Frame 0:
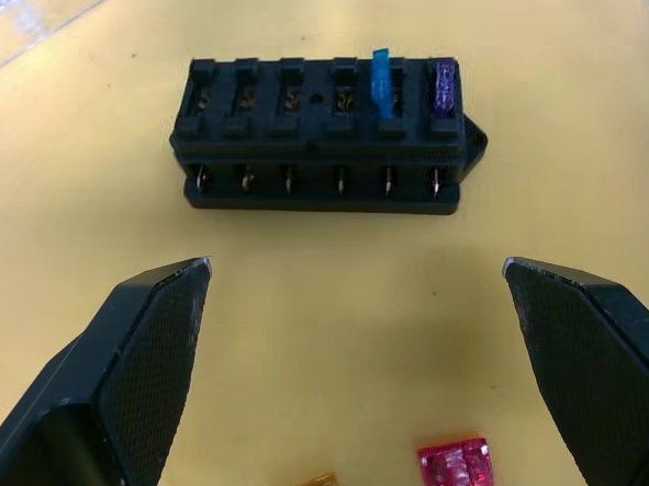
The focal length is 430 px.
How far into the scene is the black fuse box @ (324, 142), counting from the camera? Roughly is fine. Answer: 0.13 meters.
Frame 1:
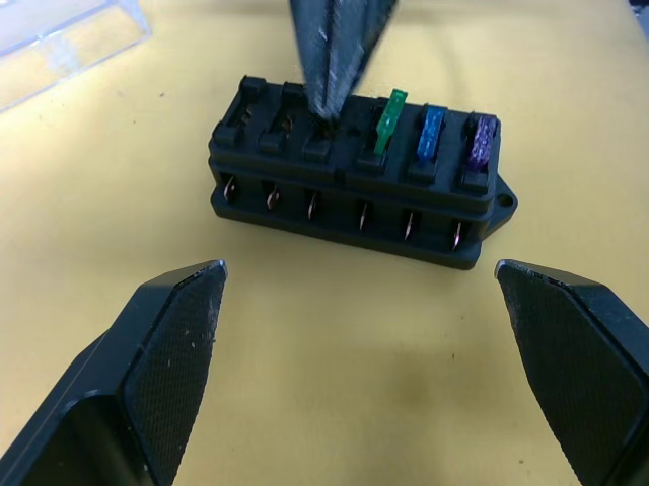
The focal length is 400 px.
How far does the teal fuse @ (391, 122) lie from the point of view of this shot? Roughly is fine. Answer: 0.13 meters.
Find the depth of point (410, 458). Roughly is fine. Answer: 0.11 meters.
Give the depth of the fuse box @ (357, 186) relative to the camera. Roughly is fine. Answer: 0.13 meters.
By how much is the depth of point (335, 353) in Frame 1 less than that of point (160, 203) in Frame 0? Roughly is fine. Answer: 0.03 meters.
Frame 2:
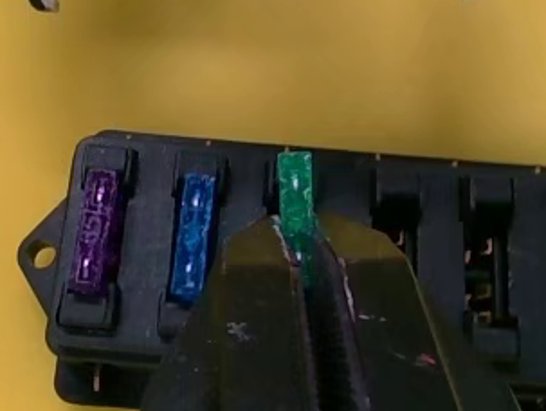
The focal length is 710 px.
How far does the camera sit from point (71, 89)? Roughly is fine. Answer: 0.15 meters.
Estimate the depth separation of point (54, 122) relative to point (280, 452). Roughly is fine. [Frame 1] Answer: 0.08 meters.
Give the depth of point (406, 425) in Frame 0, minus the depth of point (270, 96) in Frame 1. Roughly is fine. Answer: -0.03 meters.
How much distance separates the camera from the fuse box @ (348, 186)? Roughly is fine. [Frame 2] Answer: 0.12 meters.
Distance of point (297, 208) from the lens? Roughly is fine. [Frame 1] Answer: 0.14 meters.
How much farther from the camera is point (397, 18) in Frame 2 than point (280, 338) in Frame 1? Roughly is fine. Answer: 0.03 meters.
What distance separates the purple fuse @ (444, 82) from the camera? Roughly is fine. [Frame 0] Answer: 0.13 meters.
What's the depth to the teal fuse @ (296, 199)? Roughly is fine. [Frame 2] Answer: 0.10 meters.
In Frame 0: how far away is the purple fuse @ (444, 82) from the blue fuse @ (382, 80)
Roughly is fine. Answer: 0.02 meters.
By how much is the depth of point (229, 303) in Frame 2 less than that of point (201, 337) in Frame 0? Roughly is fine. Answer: 0.06 meters.
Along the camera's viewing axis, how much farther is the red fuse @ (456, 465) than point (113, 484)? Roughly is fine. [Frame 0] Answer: 0.05 meters.
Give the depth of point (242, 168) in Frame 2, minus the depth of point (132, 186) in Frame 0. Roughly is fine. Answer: -0.03 meters.
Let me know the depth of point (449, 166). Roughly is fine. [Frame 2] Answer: 0.13 meters.
